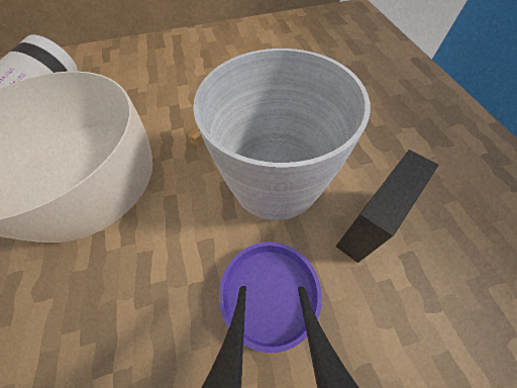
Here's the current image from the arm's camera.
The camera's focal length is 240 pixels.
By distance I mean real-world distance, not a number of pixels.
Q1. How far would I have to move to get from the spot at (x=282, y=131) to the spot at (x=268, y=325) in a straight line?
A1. ~0.16 metres

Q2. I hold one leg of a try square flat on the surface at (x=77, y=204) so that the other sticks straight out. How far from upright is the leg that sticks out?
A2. ~88 degrees

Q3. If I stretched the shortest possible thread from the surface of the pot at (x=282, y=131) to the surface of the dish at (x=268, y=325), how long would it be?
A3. ~0.02 metres

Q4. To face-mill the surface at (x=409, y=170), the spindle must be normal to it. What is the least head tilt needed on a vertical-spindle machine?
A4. ~0 degrees

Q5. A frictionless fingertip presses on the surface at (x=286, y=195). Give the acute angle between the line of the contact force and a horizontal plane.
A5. ~7 degrees

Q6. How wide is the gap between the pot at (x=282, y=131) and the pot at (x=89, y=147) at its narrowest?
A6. ~0.06 metres

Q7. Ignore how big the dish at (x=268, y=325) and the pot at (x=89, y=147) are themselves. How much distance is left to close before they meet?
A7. ~0.10 metres

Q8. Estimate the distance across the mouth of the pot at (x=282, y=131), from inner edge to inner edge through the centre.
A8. ~0.10 metres

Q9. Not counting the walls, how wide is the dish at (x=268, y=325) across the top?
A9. ~0.06 metres

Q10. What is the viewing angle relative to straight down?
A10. ~30 degrees

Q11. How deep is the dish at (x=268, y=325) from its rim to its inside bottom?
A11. ~0.01 metres

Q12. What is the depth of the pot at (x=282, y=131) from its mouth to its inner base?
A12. ~0.09 metres

